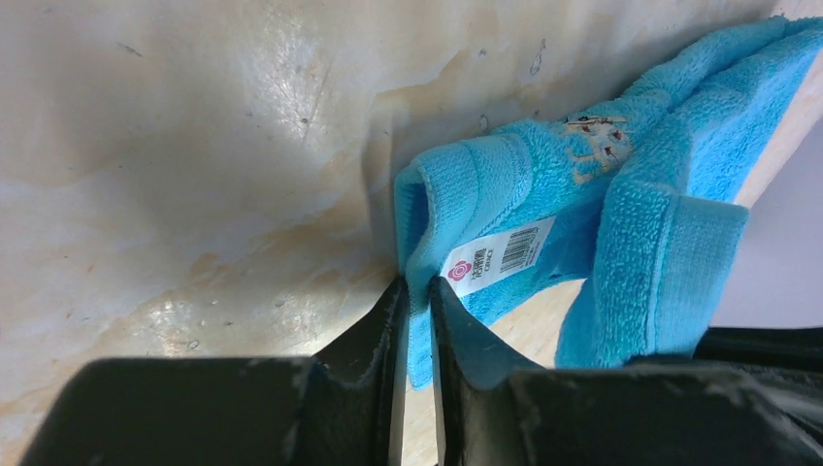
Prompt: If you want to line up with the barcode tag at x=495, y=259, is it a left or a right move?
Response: right

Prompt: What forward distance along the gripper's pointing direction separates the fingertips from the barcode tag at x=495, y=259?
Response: 0.3 inches

